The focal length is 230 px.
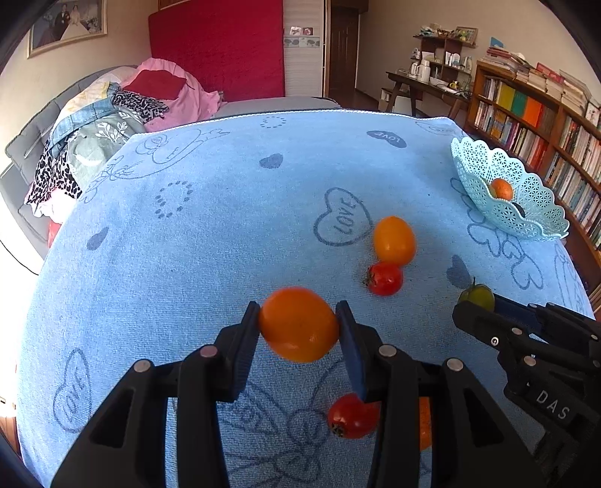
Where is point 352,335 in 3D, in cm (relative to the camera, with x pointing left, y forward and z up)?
(-2.3, 9.0, -3.6)

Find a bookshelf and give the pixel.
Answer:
(533, 124)

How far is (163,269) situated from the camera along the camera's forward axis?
0.568 ft

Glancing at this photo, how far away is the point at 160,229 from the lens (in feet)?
0.665

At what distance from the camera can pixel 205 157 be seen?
0.286m

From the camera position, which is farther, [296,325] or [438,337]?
[438,337]

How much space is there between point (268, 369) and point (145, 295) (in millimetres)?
114

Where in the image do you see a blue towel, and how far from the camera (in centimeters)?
[210,233], 20.1 centimeters

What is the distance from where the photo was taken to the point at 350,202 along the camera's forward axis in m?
0.234

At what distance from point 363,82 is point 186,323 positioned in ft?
17.021

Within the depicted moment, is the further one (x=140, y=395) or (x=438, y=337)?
(x=438, y=337)

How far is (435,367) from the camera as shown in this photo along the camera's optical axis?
69 millimetres

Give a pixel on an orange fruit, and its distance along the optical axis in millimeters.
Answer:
[299,324], 100 millimeters

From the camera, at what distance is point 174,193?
0.789ft

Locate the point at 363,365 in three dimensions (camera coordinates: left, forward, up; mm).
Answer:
(-23, 73, -42)

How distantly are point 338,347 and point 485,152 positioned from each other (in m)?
0.384

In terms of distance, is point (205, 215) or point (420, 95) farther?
point (420, 95)

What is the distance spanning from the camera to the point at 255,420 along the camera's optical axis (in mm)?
110

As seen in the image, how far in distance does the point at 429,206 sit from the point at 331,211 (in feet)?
0.397

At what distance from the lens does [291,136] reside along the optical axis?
335 mm
